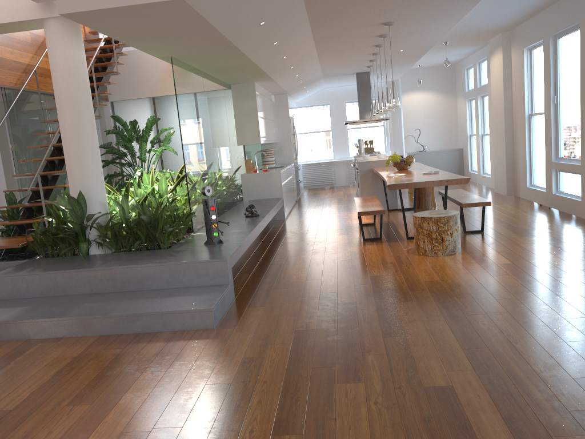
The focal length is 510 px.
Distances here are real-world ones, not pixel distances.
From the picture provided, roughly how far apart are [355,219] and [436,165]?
17.1 feet

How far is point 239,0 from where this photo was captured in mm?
3888

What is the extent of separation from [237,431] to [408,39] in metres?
6.22

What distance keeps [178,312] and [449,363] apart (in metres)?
1.89

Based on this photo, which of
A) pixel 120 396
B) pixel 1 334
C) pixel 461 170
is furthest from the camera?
pixel 461 170

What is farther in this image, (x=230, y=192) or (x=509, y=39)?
(x=509, y=39)

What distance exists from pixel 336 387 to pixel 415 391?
397 mm

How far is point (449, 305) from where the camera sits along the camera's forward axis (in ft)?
11.9

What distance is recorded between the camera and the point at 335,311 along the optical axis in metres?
3.73

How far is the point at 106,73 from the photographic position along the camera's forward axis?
7342 millimetres

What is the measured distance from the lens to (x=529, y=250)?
196 inches

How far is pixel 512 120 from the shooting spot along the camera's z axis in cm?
850

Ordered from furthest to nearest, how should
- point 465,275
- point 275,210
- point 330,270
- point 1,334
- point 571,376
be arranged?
point 275,210
point 330,270
point 465,275
point 1,334
point 571,376

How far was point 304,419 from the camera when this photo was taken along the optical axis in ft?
7.65

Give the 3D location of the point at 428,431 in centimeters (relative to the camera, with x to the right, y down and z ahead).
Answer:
(58, 90, 215)

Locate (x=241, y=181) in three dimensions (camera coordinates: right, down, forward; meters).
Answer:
(-0.85, -0.63, 8.43)

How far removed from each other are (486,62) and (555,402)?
354 inches

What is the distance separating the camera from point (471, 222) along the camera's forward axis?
21.9ft

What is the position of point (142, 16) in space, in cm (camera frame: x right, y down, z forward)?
(-110, -148, 371)

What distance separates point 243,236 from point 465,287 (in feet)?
7.15

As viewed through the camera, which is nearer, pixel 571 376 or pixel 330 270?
pixel 571 376

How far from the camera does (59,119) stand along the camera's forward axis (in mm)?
4788

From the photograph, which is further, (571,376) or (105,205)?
(105,205)
